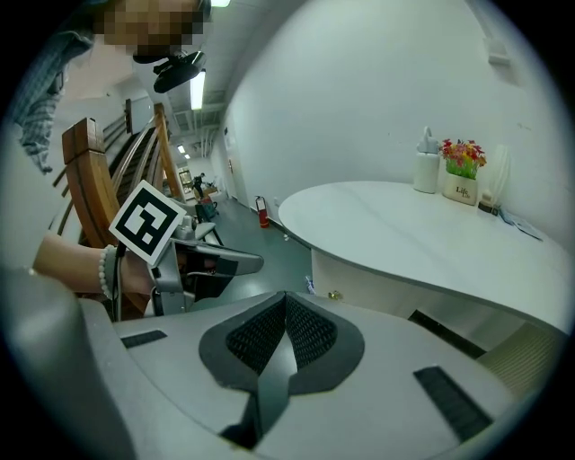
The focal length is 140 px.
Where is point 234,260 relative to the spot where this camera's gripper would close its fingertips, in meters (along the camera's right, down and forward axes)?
(-0.060, -0.011, 0.059)

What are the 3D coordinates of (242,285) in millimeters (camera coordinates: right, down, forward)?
(-372, 484, 1063)

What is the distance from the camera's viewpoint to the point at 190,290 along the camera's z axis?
141 mm

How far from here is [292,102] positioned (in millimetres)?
841

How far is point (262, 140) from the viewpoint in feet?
4.657

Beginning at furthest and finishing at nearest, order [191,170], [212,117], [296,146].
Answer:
[191,170] → [212,117] → [296,146]

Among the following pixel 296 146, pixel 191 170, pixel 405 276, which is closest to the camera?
pixel 405 276

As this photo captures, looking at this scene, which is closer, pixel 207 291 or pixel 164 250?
pixel 164 250

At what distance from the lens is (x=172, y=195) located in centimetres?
192.8

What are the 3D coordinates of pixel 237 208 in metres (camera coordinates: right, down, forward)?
(-1.177, -0.447, 3.162)

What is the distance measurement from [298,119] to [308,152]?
272 mm

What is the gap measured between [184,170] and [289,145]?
15.327 feet

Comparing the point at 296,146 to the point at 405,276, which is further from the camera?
the point at 296,146

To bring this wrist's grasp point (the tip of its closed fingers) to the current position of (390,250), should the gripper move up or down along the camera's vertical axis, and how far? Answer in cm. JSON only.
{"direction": "up", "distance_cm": 2.4}

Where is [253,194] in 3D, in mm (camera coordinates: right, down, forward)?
(-575, -579, 2322)

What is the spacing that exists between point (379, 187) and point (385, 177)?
0.201 meters

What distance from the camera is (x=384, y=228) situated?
0.638 feet

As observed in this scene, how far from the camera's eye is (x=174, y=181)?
190.5cm

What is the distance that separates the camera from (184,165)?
3861 mm

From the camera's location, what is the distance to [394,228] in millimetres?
189

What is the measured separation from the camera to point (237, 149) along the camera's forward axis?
2.329 m

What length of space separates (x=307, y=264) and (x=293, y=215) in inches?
38.34

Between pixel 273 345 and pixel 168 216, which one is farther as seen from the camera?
pixel 168 216

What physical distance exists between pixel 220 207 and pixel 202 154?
233.4 cm

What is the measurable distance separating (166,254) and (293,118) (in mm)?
1203

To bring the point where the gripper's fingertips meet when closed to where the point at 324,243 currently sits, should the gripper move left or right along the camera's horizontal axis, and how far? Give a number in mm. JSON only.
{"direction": "right", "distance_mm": 60}

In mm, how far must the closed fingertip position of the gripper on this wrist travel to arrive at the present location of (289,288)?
966
